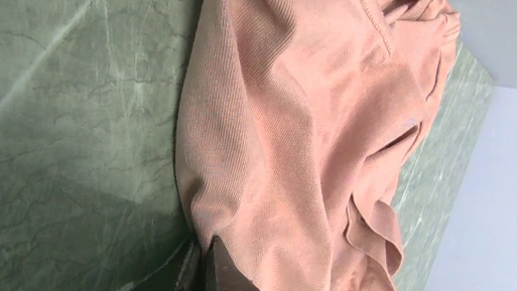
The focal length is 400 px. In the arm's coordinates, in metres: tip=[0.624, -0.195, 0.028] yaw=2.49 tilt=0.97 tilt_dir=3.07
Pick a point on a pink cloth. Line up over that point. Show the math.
Pink cloth: pixel (324, 57)
Spot straight below the gripper: (194, 238)
Gap right in the image ≈ 0.049 m
Gap up in the image ≈ 0.065 m
Image right, in the arm's axes = (cos(yaw), sin(yaw)) = (cos(2.49), sin(2.49)) = (-0.795, 0.606)
Image up, in the arm's axes = (-sin(yaw), cos(yaw)) = (-0.606, -0.795)
Move = gap right × image right + gap up × image up = 0.049 × (-0.795, 0.606) + 0.065 × (-0.606, -0.795) = (-0.078, -0.022) m
Goal = tip + move = (0.624, -0.195) + (-0.078, -0.022) = (0.546, -0.217) m
Length of the move = √((-0.078)² + (-0.022)²) = 0.081 m
Lined up already (within 0.02 m)? 0.081 ≥ 0.02, so no
